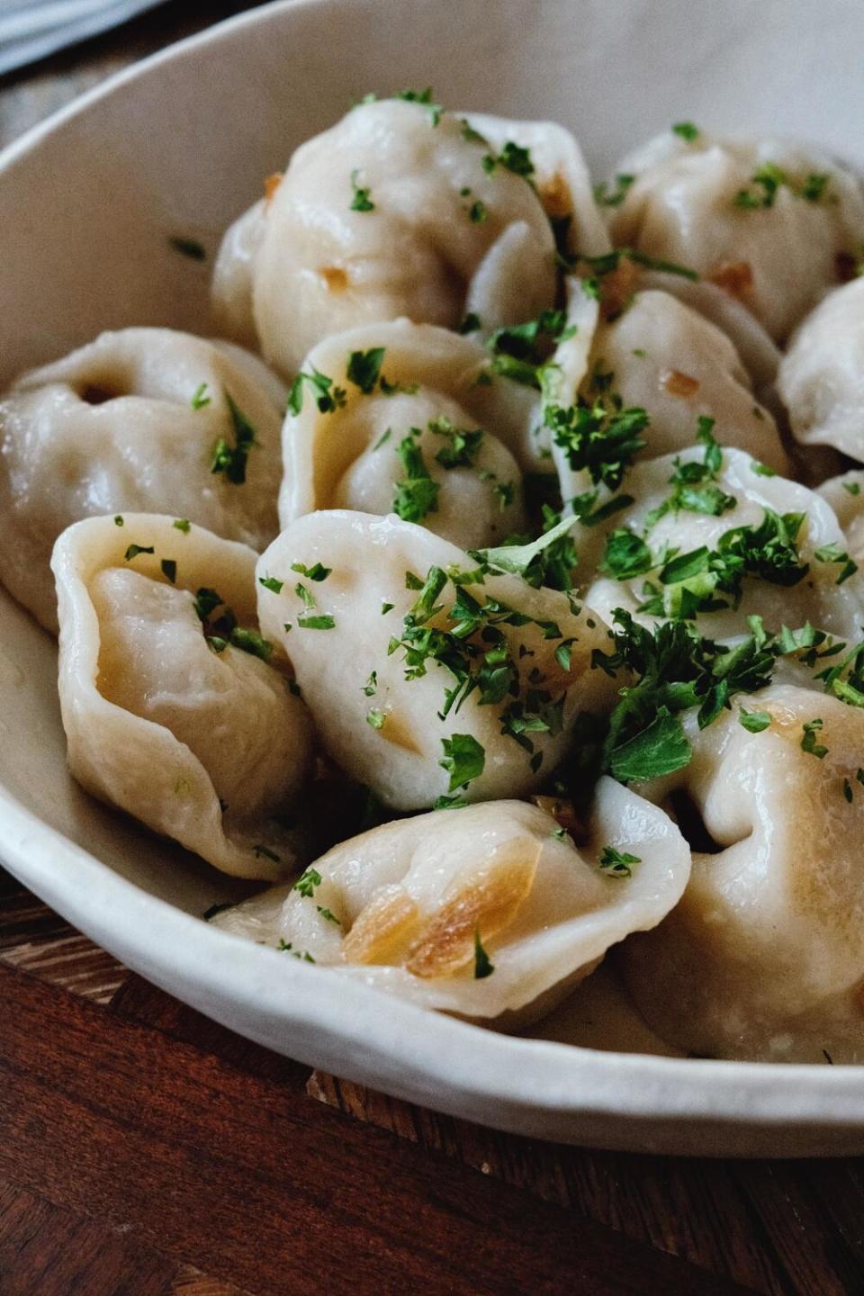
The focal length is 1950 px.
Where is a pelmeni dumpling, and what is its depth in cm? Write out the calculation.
Location: (481, 904)
Edge pixels: (224, 927), (687, 872)
Span in the image = √((687 − 224)² + (927 − 872)²) = 466 px
Physical span ≈ 5.0 cm
Depth = focal length × physical span ÷ span in the image = 1950 × 5.0 ÷ 466 = 20.9 cm
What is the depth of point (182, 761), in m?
0.222
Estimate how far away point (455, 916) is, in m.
0.203
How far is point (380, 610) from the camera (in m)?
0.226
